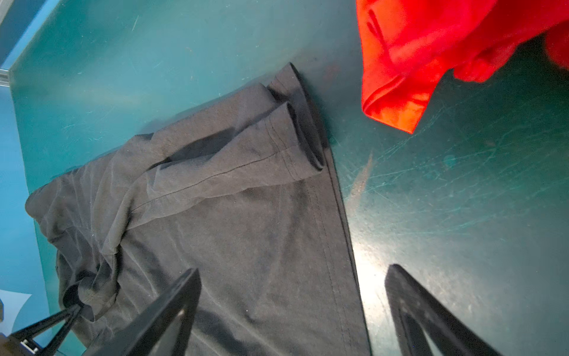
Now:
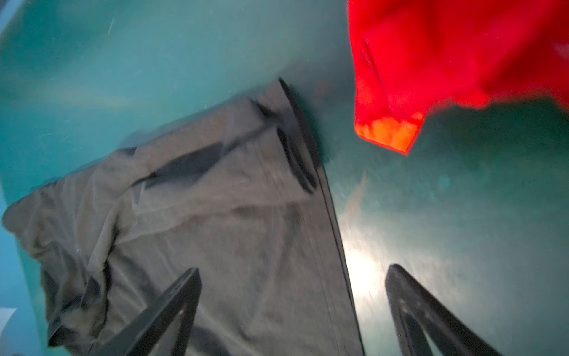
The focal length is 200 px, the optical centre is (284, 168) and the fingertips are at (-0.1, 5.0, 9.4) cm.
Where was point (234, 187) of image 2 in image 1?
[245, 166]
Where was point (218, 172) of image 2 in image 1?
[231, 151]
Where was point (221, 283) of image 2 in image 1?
[228, 267]
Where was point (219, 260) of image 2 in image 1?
[226, 244]
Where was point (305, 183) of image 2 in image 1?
[313, 160]
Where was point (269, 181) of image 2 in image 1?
[278, 159]
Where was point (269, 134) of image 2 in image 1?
[280, 110]
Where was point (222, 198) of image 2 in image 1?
[233, 177]
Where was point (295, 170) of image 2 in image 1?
[304, 146]
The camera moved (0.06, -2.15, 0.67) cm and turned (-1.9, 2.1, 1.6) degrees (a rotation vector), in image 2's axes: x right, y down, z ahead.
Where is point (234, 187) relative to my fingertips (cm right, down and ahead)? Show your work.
Same point in image 1: (245, 166)
Lens distortion: small
With the camera's turn undone = (245, 166) rotated by (1.9, -2.1, -1.6) degrees = (237, 161)
Shift in y = 161 − 187 = -26 px
Pixels from centre = 161 − 168 = -7 px
Depth = (focal length × move down − pixels from centre × move ahead) ÷ shift = (200 × (-2.15) − (-7) × 0.67) ÷ (-26) = (-430 − (-4.69)) ÷ (-26) = -425.31 ÷ (-26) = 16.4 cm
Right of the camera = (x − centre x) × depth ÷ focal length = (234 − 284) × 16.4 ÷ 200 = -4.1 cm
Down from the camera = (y − centre y) × depth ÷ focal length = (187 − 168) × 16.4 ÷ 200 = 1.6 cm
From the fingertips = (right, down, depth) − fingertips = (-4.1, 1.6, 16.4) − (-0.1, 5.0, 9.4) = (-4.0, -3.4, 7.0) cm
Between the fingers? no
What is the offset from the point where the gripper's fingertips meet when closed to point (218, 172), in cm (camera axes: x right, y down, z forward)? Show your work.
Same point in image 1: (231, 151)
Lens distortion: small
With the camera's turn undone = (231, 151) rotated by (1.9, -2.1, -1.6) degrees = (222, 146)
Shift in y = 146 − 172 = -26 px
Pixels from centre = 146 − 168 = -22 px
Depth = (focal length × move down − pixels from centre × move ahead) ÷ shift = (200 × (-2.15) − (-22) × 0.67) ÷ (-26) = (-430 − (-14.74)) ÷ (-26) = -415.26 ÷ (-26) = 16.0 cm
Right of the camera = (x − centre x) × depth ÷ focal length = (218 − 284) × 16.0 ÷ 200 = -5.3 cm
Down from the camera = (y − centre y) × depth ÷ focal length = (172 − 168) × 16.0 ÷ 200 = 0.3 cm
From the fingertips = (right, down, depth) − fingertips = (-5.3, 0.3, 16.0) − (-0.1, 5.0, 9.4) = (-5.2, -4.7, 6.6) cm
Between the fingers? no
